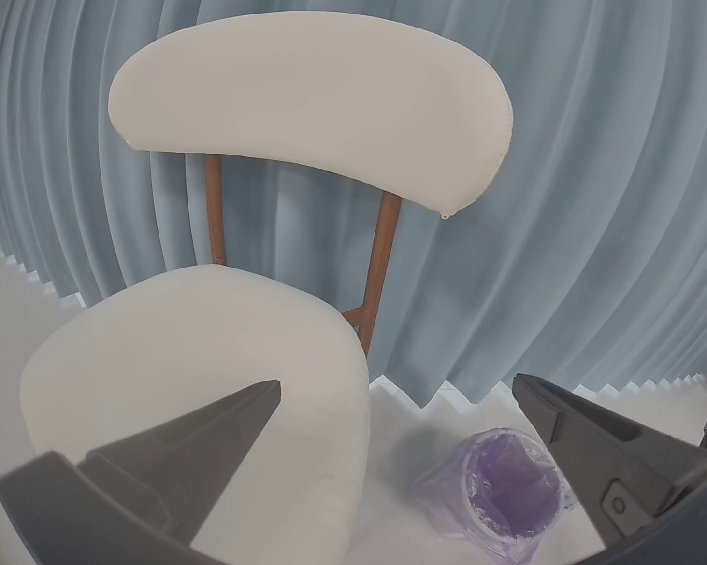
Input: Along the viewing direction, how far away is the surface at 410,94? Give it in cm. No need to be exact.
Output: 18 centimeters from the camera.
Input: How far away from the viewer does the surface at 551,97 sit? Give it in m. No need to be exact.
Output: Depth: 0.22 meters.
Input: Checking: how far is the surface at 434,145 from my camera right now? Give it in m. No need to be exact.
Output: 0.18 meters.
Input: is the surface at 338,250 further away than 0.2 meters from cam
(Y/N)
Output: Y
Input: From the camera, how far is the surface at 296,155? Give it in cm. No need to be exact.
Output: 30 centimeters from the camera.
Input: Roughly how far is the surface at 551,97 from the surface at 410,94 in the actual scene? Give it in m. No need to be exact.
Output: Around 0.25 meters, point to point.
